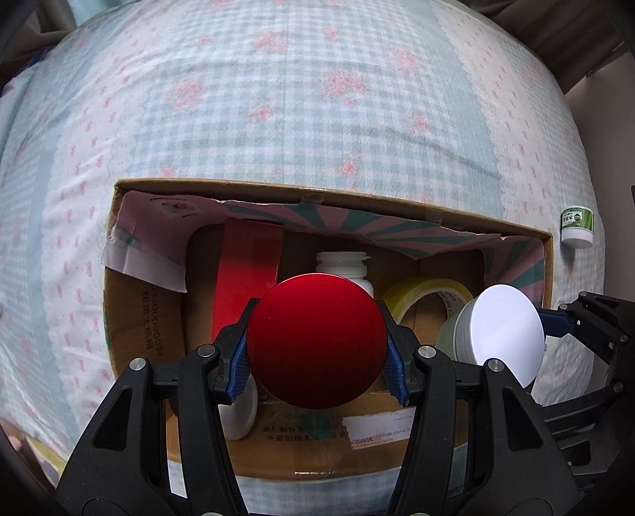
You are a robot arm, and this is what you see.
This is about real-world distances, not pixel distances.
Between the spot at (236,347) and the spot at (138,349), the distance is 9.7 centimetres.
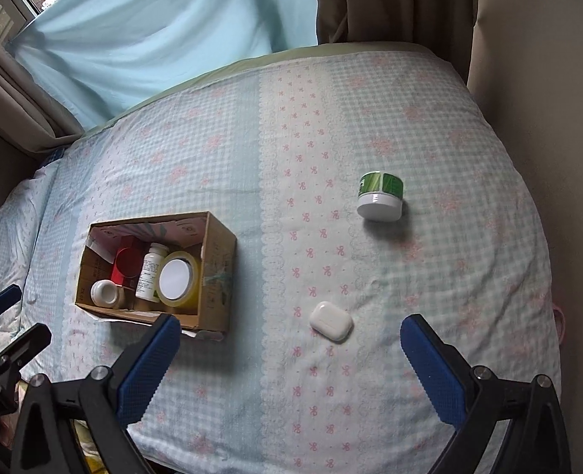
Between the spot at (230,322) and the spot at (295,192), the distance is 24.9 centimetres.
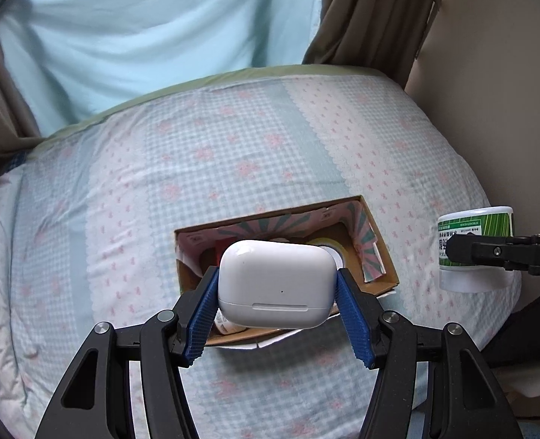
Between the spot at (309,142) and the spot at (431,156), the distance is 39.6 centimetres.
